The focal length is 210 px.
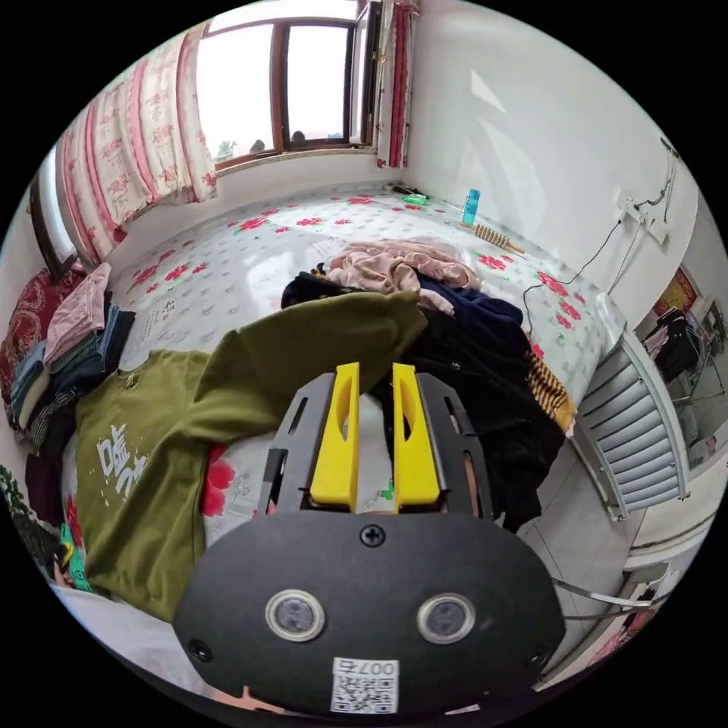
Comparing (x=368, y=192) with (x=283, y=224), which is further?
(x=368, y=192)

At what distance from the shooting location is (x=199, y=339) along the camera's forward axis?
0.710m

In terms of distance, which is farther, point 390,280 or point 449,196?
point 449,196

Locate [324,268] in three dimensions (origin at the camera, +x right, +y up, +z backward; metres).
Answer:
(-0.183, 0.470, -0.908)

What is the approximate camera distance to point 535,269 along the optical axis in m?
1.111

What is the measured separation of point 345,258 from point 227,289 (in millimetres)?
617

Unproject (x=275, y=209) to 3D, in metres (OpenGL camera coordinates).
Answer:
(-0.864, 1.565, -1.615)

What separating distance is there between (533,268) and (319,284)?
1.464m

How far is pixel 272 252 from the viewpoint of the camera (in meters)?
1.080

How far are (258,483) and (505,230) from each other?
2.572 meters

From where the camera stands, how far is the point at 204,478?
0.429m

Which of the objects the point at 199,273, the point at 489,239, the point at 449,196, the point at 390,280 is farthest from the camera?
the point at 449,196

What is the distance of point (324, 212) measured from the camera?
150.4 centimetres

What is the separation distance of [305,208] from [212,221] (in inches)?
39.80

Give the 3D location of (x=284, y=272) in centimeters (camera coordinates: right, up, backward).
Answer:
(-39.7, 48.8, -95.3)

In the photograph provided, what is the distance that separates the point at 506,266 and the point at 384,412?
1224 millimetres

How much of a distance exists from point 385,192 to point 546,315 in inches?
92.18

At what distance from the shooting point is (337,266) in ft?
2.651

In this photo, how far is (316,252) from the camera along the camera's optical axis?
1.068 m

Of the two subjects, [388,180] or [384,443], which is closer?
[384,443]

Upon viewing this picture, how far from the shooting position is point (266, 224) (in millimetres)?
1382

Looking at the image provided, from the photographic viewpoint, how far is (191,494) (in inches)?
14.87

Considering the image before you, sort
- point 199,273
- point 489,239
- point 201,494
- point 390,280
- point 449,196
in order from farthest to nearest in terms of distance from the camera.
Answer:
1. point 449,196
2. point 489,239
3. point 199,273
4. point 390,280
5. point 201,494
